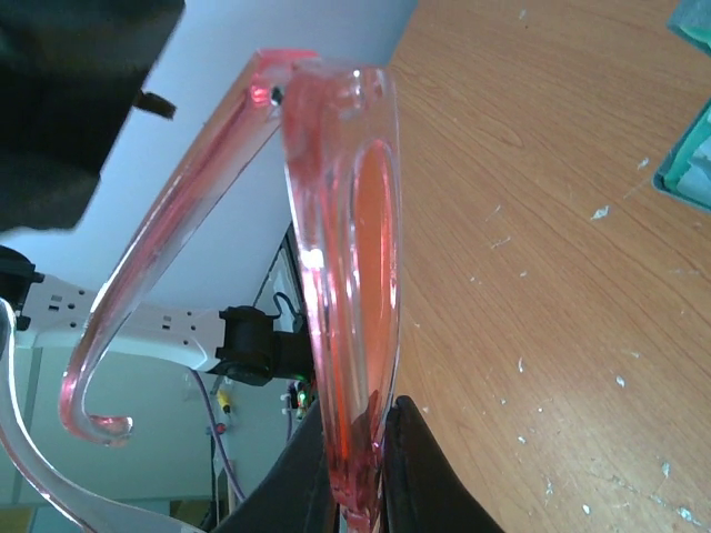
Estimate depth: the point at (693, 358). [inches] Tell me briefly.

Measured from the camera, the point at (693, 358) is 8.9 inches away.

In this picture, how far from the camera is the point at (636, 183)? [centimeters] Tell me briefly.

Looking through the camera, the point at (636, 183) is about 27.1 centimeters away.

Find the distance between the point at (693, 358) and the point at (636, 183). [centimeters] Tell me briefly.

The distance separating the point at (693, 358) and the point at (636, 183) is roughly 11.0 centimeters.

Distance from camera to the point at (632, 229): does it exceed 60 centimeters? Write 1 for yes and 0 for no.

0

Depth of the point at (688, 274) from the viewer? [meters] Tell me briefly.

From the viewpoint of this photo, the point at (688, 274) is 0.236 meters away.

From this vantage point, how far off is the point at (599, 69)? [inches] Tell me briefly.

The estimated depth of the point at (599, 69) from the camera is 12.2 inches.

